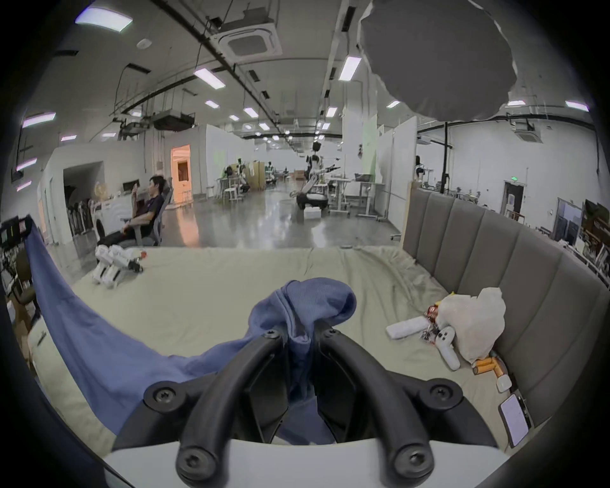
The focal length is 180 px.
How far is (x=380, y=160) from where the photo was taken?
3.376 metres

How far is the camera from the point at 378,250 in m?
0.914

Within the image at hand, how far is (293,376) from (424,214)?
881mm

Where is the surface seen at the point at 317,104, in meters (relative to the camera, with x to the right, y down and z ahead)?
(0.474, -5.589, 5.811)

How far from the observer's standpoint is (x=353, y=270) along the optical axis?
0.751 meters

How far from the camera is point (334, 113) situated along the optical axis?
5.626 metres

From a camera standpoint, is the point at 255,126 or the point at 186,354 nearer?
the point at 186,354

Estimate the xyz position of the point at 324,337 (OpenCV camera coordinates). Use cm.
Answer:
(0.9, 4.4, 7.8)

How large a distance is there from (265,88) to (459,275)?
793.6 cm

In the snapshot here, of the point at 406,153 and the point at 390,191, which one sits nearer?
the point at 406,153

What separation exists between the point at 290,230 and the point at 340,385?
9.176 ft

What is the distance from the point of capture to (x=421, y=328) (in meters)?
0.425

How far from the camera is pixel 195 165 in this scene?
221.39 inches

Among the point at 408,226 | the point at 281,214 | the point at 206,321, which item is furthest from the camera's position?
the point at 281,214

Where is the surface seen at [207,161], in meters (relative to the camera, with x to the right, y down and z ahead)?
(-3.579, -3.043, 5.525)

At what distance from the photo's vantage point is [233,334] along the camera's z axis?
1.442ft

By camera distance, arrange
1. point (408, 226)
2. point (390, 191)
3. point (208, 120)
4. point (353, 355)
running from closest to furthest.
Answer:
point (353, 355)
point (408, 226)
point (390, 191)
point (208, 120)

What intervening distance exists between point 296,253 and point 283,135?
6.832 meters

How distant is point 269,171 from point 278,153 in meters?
0.832

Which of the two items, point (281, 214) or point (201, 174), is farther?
point (201, 174)

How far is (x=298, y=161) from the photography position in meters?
6.438

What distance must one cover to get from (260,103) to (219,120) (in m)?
1.844

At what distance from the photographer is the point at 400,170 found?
98.20 inches
